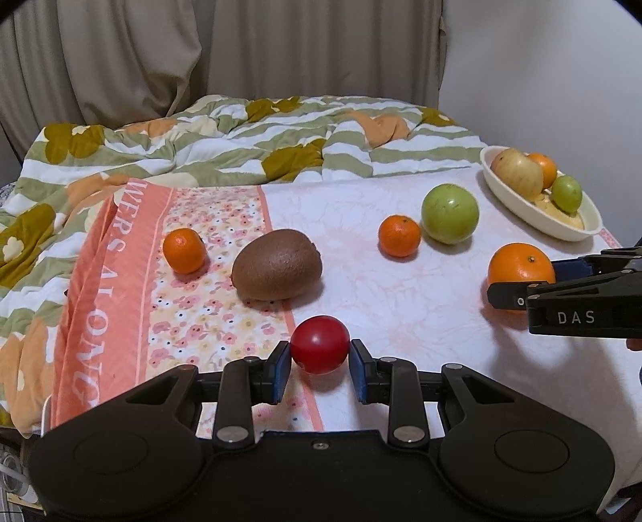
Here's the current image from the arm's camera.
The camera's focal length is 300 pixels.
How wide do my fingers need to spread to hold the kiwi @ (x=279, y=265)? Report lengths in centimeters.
6.1
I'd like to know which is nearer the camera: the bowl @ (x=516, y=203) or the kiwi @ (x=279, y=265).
kiwi
